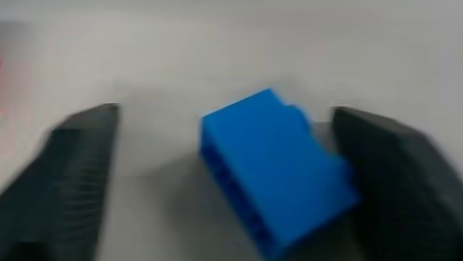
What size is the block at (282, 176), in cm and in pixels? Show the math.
Physical size ≈ 3.4 cm
Edge pixels: (236, 103), (316, 229)
Size in pixels = √((316 - 236)² + (229 - 103)²) = 149 px
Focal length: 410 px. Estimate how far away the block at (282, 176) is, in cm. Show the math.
Depth = focal length · physical size / size in pixels = 410 · 3.4 / 149 = 9.4 cm
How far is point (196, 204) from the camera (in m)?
0.100
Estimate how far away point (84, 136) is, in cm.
8.1
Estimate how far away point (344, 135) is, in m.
0.103
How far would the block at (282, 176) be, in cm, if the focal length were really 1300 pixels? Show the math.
Depth = focal length · physical size / size in pixels = 1300 · 3.4 / 149 = 29.7 cm
